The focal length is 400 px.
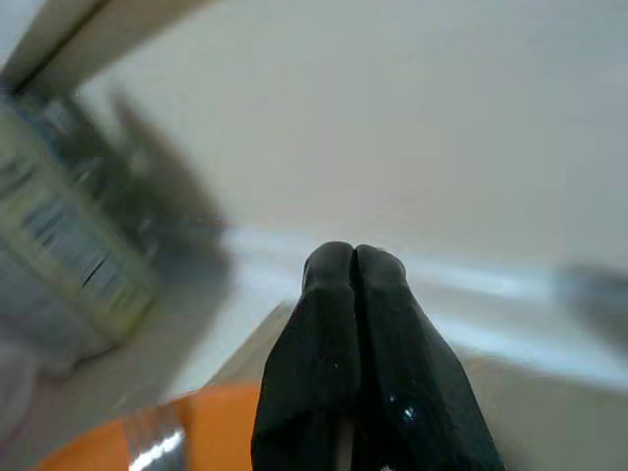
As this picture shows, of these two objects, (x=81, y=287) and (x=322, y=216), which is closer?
(x=322, y=216)

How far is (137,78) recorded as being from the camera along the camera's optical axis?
25.8cm

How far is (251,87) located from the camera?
0.633ft

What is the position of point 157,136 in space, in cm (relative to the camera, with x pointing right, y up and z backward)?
(-12.0, 7.3, -29.5)

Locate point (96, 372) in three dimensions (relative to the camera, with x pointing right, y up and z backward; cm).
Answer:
(-16.4, -10.2, -29.2)

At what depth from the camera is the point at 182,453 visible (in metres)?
0.188

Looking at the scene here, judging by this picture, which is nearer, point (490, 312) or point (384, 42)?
point (384, 42)

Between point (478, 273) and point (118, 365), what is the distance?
0.848ft

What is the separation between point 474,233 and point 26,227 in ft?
0.908

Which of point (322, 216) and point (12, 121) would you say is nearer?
point (322, 216)

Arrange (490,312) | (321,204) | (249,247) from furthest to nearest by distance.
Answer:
(249,247) → (321,204) → (490,312)

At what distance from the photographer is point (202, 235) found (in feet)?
1.145

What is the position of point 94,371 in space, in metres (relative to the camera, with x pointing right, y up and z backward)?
(-0.166, -0.102, -0.293)

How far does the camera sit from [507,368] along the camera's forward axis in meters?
0.165

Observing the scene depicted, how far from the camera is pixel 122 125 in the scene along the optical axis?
321mm

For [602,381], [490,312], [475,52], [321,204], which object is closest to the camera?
[475,52]

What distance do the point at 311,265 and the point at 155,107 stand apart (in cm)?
22.7

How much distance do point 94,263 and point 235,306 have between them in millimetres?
117

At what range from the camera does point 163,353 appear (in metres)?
0.279

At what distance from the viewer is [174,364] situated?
26.4 cm

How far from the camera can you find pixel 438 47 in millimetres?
124

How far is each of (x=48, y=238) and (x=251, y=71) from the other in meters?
0.197

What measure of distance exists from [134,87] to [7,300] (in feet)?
0.547
